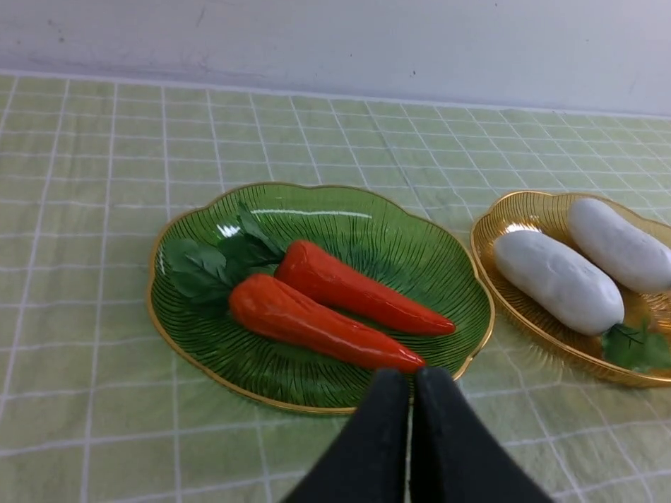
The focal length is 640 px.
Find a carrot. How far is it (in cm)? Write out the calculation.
Position in the image: (316, 274)
Endpoints: (240, 231), (427, 335)
Span in pixels = sqrt((427 - 240)^2 + (335 - 231)^2) = 214 px
Physical span: about 16.4 cm
Distance = focal length * physical span / span in pixels = 640 * 16.4 / 214 = 49.0 cm
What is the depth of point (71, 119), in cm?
62.9
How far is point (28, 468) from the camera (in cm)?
34.4
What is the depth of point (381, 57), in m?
0.80
